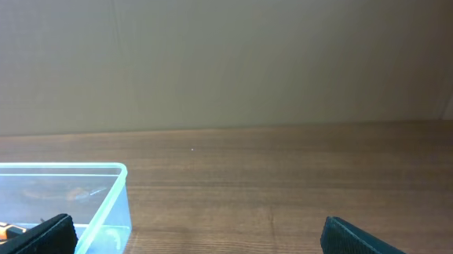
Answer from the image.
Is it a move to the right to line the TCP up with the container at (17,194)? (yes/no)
No.
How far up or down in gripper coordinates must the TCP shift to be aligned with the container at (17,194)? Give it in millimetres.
146 millimetres down.
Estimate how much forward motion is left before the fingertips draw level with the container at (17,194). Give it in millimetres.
207 millimetres.
